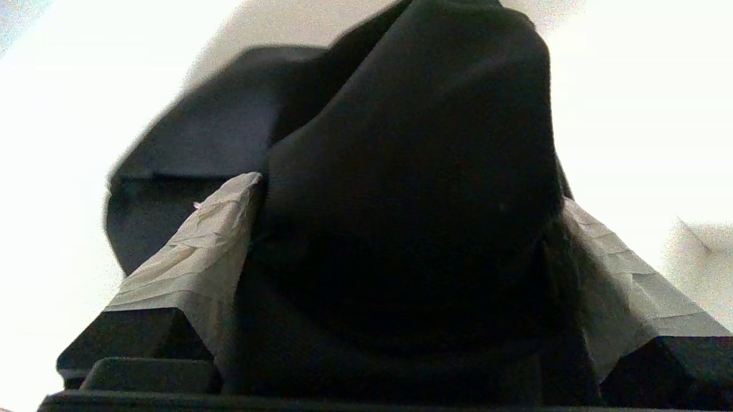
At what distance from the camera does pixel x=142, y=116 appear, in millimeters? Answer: roughly 248mm
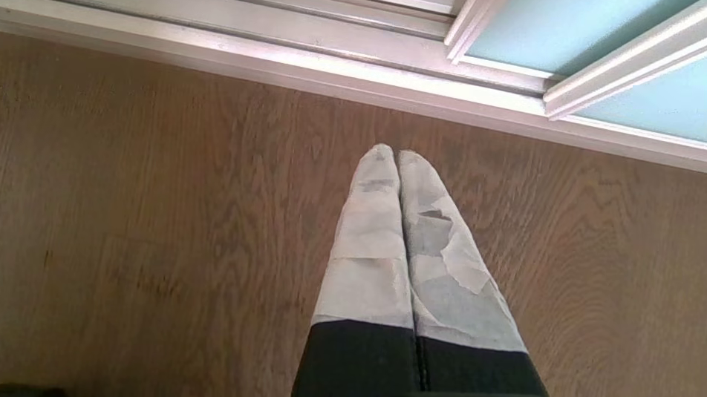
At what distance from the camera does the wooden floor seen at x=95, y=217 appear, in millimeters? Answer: roughly 547mm
